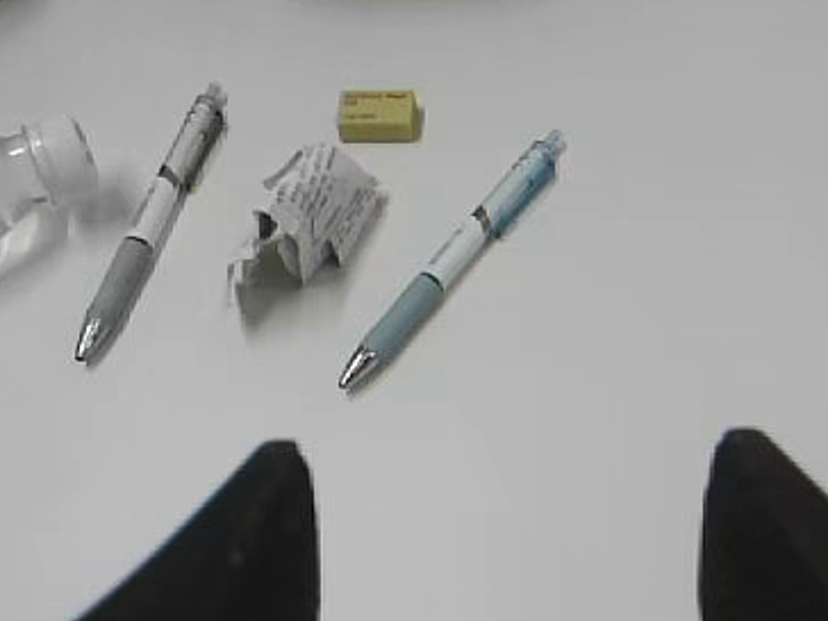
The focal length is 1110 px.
Which horizontal direction does the eraser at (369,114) take toward the blue-clip pen at (531,171) in this image, right or left? Right.
Would the gripper fingertips overshoot the grey pen at (126,274) given a forward move of 700 mm? Reply YES or NO. YES.
Which side should the grey pen at (126,274) be moved toward, right or left in this photo, to come in line with the gripper? Right.
